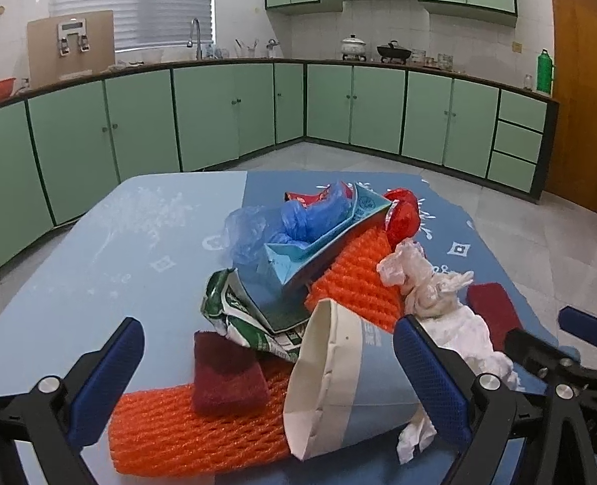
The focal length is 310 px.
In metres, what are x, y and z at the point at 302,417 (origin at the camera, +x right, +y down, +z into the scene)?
(0.004, 0.095, 0.149)

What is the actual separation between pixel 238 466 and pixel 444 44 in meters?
2.936

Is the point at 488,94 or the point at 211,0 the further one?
the point at 211,0

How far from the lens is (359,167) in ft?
7.129

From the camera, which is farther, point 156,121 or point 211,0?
point 211,0

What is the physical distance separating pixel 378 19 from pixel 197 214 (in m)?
2.869

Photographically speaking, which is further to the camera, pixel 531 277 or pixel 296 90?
pixel 296 90

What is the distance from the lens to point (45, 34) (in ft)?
2.986

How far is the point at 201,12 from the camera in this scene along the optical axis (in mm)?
1908

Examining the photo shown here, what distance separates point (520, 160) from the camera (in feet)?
5.627

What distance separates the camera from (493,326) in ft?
0.730

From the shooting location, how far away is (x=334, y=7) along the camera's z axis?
227.8 cm

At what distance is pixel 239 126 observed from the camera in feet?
6.777

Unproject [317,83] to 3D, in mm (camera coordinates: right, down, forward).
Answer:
(190, -1371, 2424)

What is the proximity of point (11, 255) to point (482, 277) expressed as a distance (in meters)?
1.753

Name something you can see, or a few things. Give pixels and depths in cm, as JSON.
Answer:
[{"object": "tipped paper cup", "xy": [345, 390], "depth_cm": 13.4}]

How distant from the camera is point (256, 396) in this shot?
15.6 cm

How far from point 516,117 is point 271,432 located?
91.33 inches
